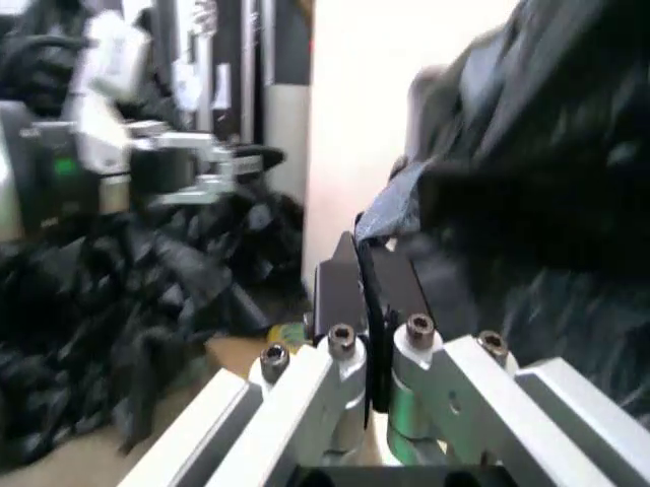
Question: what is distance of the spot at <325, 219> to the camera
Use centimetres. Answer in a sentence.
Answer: Relative to the camera, the spot at <325, 219> sits at a depth of 79.0 centimeters.

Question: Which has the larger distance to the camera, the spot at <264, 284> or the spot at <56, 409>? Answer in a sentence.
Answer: Comparing the spot at <56, 409> and the spot at <264, 284>, the more distant object is the spot at <264, 284>.

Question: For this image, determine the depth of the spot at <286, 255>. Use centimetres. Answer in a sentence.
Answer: From the lens, the spot at <286, 255> is about 87.9 centimeters away.

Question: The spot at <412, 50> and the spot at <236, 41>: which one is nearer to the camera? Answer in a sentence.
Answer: Comparing how far the spot at <412, 50> and the spot at <236, 41> are from the camera, the nearer is the spot at <412, 50>.

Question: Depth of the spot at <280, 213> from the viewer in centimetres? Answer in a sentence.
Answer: The photo places the spot at <280, 213> at a depth of 86.8 centimeters.

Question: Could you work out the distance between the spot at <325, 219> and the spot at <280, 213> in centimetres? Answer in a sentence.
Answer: In the real scene, the spot at <325, 219> and the spot at <280, 213> are separated by 14.1 centimeters, point to point.

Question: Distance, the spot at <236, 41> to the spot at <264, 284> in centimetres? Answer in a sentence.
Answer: A string stretched from the spot at <236, 41> to the spot at <264, 284> would measure 62.6 centimeters.

